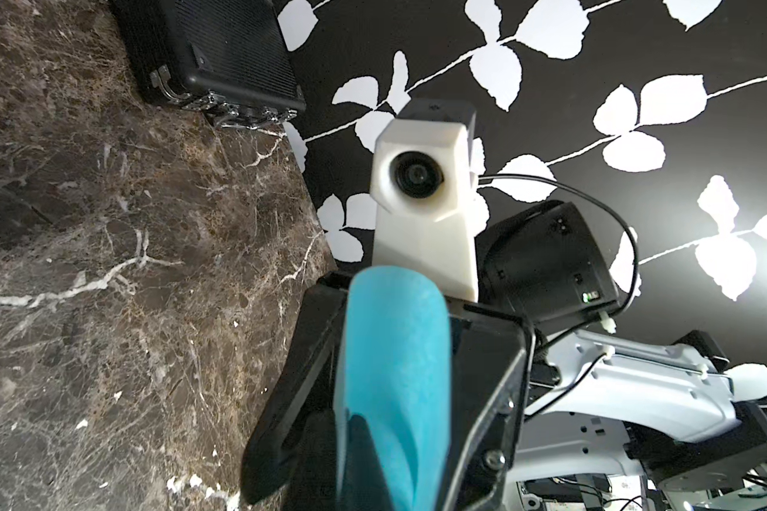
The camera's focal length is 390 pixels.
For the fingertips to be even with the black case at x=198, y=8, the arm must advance 41.1 cm.
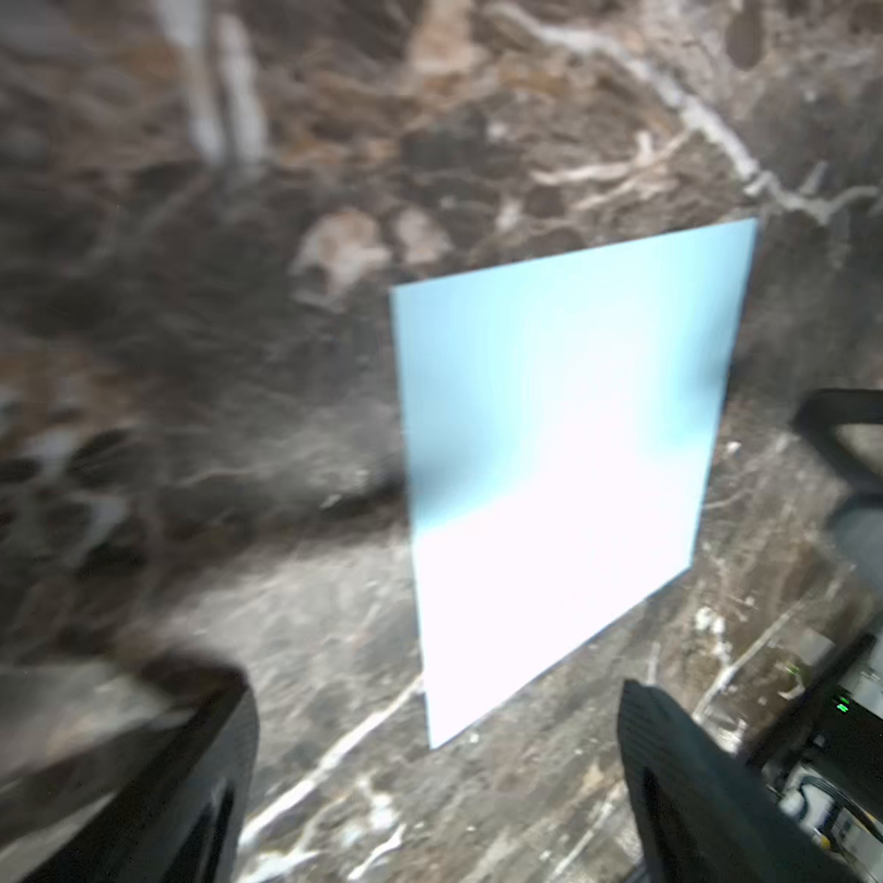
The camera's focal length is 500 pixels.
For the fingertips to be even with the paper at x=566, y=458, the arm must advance 4.8 cm.
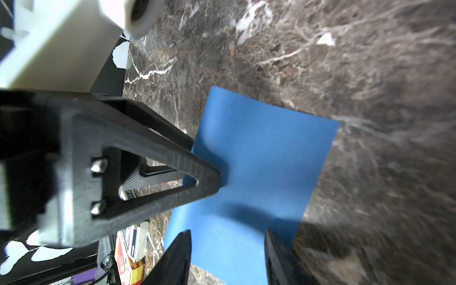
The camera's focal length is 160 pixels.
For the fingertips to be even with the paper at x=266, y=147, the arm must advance 2.3 cm.
